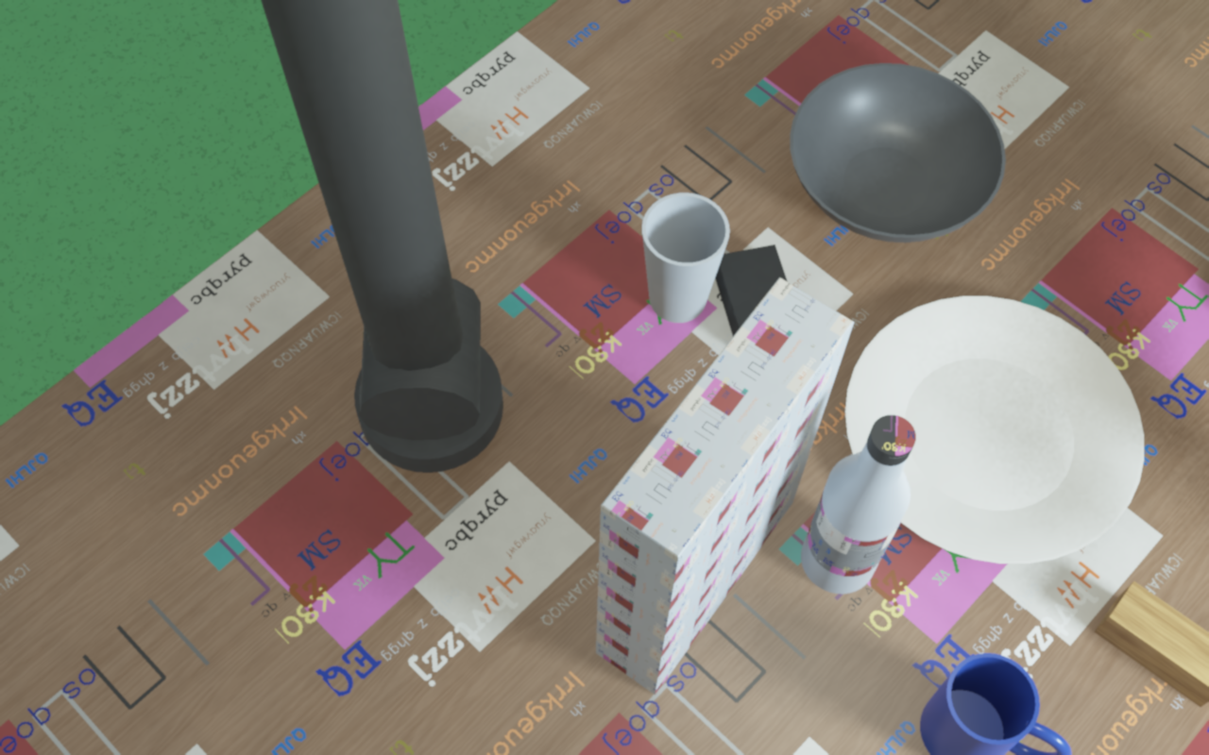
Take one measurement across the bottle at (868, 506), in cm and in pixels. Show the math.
Physical span ≈ 5.7 cm
Edge pixels: (826, 485), (899, 521)
Span in pixels = sqrt((899 - 826)^2 + (521 - 485)^2) = 81 px
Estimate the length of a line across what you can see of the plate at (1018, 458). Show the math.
Physical span ≈ 24.4 cm
Edge pixels: (914, 309), (1081, 547)
Span in pixels = sqrt((1081 - 914)^2 + (547 - 309)^2) = 291 px
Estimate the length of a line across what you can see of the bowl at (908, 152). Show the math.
Physical span ≈ 19.0 cm
Edge pixels: (791, 152), (1004, 152)
Span in pixels = 1004 - 791 = 213 px
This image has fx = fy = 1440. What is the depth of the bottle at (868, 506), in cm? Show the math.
Depth = focal length * physical span / span in pixels = 1440 * 5.7 / 81 = 101.3 cm
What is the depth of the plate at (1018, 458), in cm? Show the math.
Depth = focal length * physical span / span in pixels = 1440 * 24.4 / 291 = 120.7 cm
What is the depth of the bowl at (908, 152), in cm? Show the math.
Depth = focal length * physical span / span in pixels = 1440 * 19.0 / 213 = 128.5 cm
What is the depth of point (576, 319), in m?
1.26
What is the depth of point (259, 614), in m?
1.13
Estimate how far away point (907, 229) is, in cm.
129.6
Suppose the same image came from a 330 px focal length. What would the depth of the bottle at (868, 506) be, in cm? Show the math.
Depth = focal length * physical span / span in pixels = 330 * 5.7 / 81 = 23.2 cm
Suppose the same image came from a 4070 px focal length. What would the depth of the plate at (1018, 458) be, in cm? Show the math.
Depth = focal length * physical span / span in pixels = 4070 * 24.4 / 291 = 341.3 cm
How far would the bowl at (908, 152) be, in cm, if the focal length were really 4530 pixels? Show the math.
Depth = focal length * physical span / span in pixels = 4530 * 19.0 / 213 = 404.1 cm
